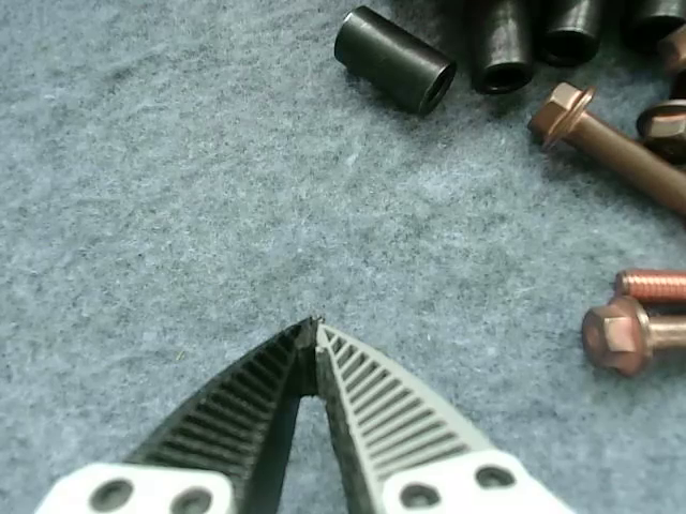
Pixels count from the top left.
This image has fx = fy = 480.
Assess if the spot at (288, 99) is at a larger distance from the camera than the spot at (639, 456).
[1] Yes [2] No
1
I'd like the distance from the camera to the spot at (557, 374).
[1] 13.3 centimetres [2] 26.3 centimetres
1
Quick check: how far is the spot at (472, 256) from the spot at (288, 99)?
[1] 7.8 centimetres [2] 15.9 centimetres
1
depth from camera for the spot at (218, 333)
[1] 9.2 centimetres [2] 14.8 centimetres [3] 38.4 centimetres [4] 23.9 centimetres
2
